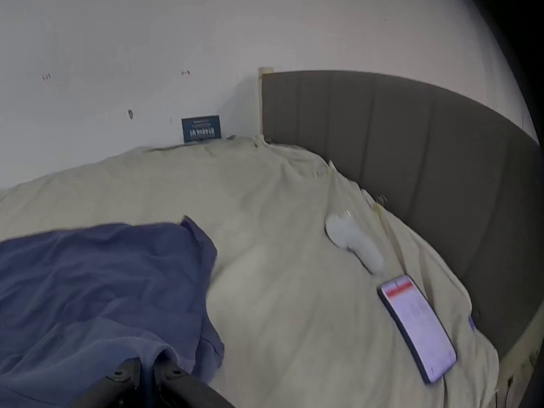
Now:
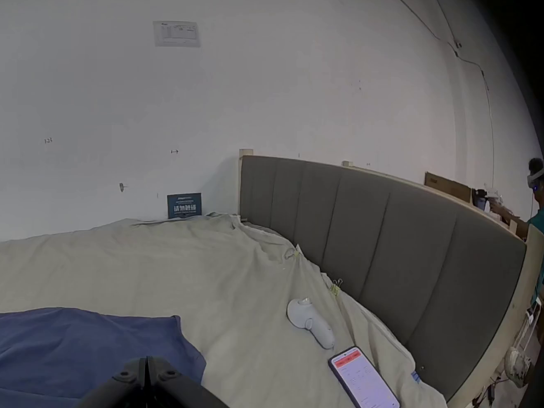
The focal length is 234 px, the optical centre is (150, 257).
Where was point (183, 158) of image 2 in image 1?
[196, 79]
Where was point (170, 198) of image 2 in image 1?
[185, 122]
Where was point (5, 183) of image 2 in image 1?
[7, 127]
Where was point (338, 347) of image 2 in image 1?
[388, 274]
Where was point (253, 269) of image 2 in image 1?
[281, 183]
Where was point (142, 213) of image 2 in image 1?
[155, 139]
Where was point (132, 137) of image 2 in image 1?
[137, 61]
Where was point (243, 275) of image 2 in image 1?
[270, 189]
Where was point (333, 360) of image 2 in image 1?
[384, 288]
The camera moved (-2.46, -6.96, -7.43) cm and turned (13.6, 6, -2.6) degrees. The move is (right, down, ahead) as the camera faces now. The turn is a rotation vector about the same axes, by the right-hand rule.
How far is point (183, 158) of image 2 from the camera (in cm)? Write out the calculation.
Same point in image 1: (196, 79)
Lens distortion: too large to triangulate
Estimated depth ~ 107.8 cm
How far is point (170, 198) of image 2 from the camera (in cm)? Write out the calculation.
Same point in image 1: (185, 122)
Lens distortion: too large to triangulate
Estimated depth ~ 115.6 cm
